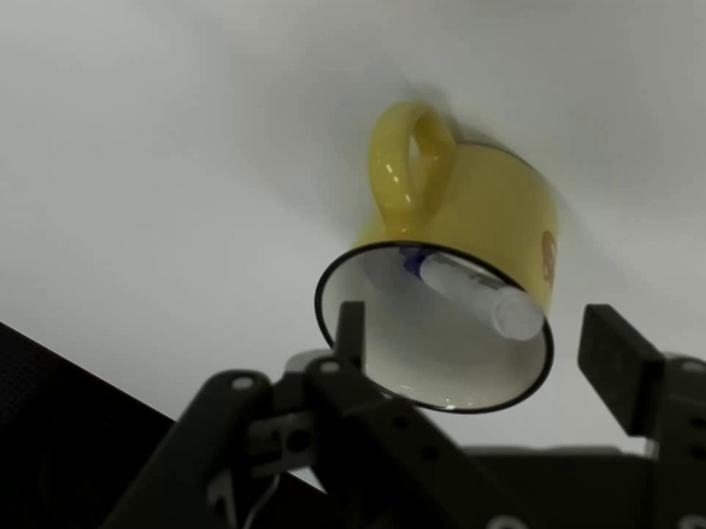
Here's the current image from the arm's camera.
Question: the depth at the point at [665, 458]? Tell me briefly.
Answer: Maybe 83mm.

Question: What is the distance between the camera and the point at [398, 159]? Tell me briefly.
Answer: 192mm from the camera.

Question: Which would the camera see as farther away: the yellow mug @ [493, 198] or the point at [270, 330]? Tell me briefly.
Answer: It would be the point at [270, 330].

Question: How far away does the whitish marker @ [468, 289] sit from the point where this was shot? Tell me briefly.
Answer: Its depth is about 191mm.

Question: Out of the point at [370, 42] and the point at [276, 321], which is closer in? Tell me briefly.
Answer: The nearer one is the point at [370, 42].

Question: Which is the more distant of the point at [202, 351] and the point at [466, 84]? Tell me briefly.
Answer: That's the point at [202, 351].

